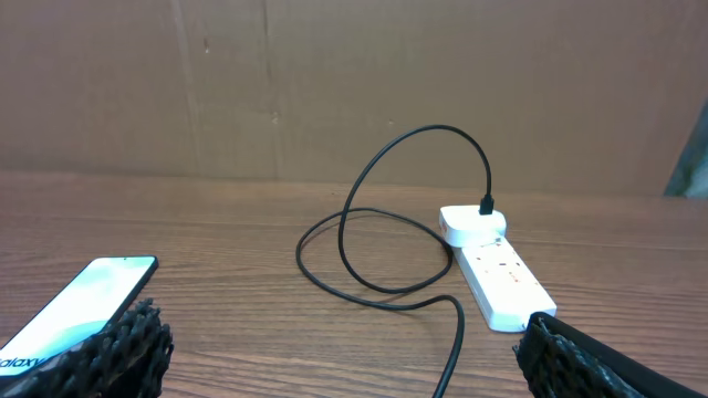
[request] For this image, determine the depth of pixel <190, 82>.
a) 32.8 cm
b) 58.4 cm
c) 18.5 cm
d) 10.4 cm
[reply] b)
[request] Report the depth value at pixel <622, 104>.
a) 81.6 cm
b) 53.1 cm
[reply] b)
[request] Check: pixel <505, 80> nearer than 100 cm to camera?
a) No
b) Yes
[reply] b)
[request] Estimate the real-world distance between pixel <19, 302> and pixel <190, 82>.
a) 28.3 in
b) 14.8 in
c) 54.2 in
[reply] b)
